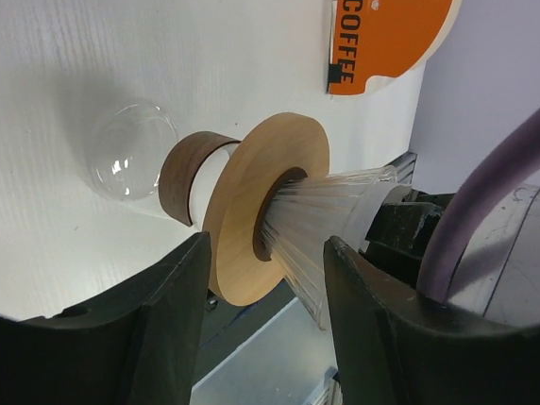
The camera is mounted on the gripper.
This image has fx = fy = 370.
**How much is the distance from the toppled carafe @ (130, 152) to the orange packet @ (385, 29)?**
31.8 centimetres

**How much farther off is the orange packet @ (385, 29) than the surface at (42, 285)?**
Close to 15.0 centimetres.

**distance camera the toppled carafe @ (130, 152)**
Somewhere near 29.4 centimetres.

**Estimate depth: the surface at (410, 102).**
75.4 centimetres, roughly.

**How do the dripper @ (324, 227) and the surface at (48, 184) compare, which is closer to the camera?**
The dripper @ (324, 227) is closer.

